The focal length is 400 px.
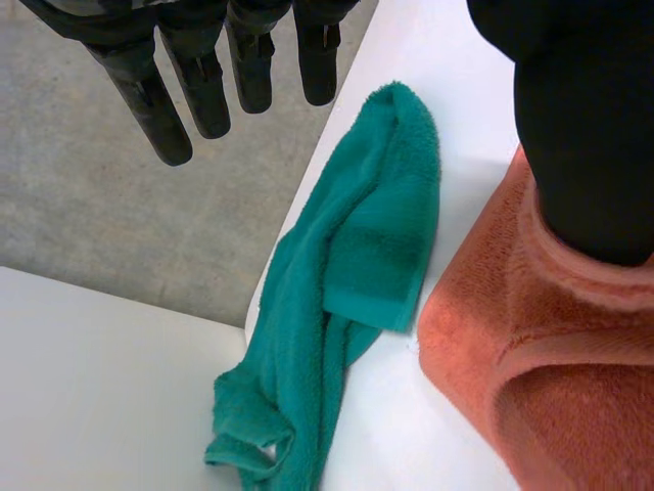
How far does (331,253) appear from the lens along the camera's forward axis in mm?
302

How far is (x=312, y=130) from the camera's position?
24.09 inches

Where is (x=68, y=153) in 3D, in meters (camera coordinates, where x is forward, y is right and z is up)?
(0.532, -0.346, 0.127)

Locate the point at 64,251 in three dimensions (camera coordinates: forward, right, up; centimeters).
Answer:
(56.9, -37.6, -0.3)

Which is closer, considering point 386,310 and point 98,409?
point 386,310

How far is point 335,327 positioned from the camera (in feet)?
0.99

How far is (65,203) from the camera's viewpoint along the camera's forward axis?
1.803ft

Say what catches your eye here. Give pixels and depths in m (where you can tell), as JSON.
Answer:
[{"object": "green cloth", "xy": [357, 256], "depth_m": 0.286}, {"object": "orange towel", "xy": [551, 368]}]

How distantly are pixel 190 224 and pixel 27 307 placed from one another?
22.8 cm

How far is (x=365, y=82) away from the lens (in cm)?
50.8

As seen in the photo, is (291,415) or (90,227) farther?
(90,227)

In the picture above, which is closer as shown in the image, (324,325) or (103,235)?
(324,325)

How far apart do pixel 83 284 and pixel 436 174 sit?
0.55 metres

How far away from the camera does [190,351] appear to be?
21.51 inches

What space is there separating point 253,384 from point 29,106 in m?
0.45

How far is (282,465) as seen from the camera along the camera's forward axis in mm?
291

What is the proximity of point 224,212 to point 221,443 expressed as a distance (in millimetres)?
353

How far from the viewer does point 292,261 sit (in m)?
0.33
